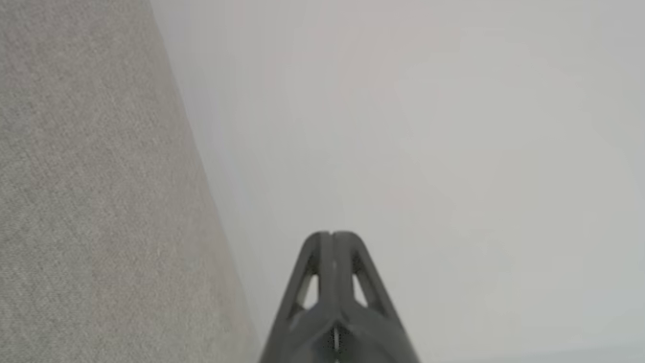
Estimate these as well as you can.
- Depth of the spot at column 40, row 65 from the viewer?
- around 0.222 meters
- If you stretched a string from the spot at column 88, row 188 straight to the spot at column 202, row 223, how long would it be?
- around 0.143 meters
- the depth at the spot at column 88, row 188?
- around 0.243 meters
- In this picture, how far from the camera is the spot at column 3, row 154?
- around 0.194 meters
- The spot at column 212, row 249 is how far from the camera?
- around 0.389 meters
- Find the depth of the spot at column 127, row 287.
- around 0.264 meters
